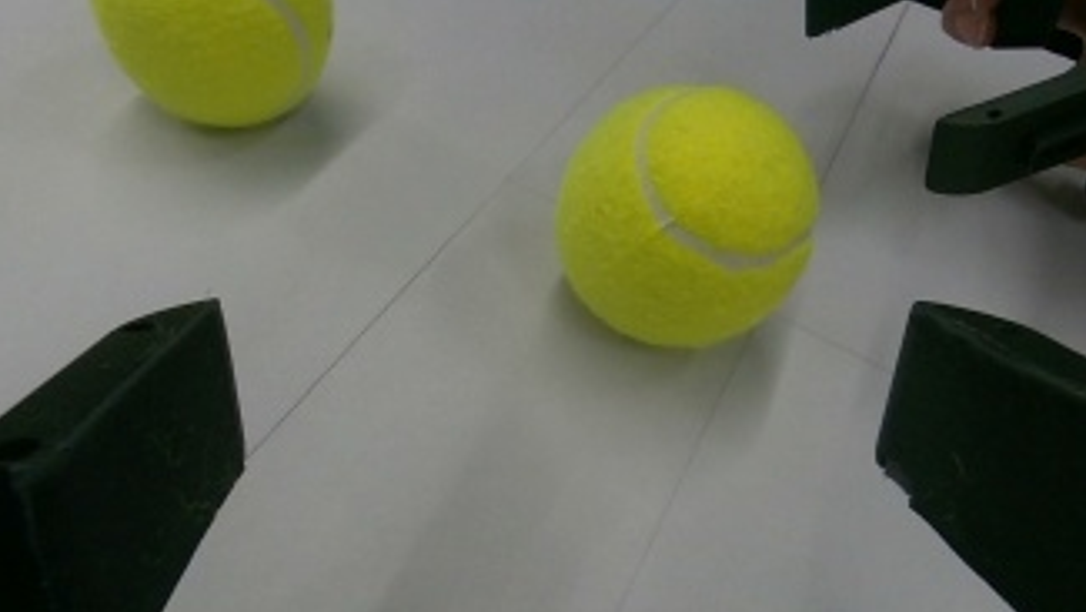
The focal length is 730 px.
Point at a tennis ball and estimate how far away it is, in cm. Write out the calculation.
Location: (690, 195)
Edge pixels: (688, 88), (688, 346)
Size in pixels = 346 - 88 = 258 px
Physical size ~ 6.2 cm
Depth = focal length * physical size / size in pixels = 730 * 6.2 / 258 = 17.5 cm
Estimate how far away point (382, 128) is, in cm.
24.6
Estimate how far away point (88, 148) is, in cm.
21.8
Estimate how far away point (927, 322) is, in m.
0.09
